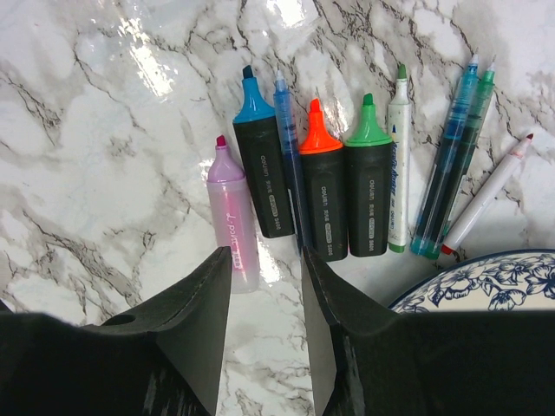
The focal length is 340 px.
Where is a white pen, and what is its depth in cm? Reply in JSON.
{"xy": [509, 164], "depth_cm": 20.0}
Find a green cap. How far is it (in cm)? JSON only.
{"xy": [368, 134], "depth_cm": 18.5}
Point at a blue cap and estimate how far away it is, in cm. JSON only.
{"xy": [255, 108], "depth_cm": 17.9}
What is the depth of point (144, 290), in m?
0.239
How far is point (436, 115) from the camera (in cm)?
19.6
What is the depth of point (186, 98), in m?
0.191
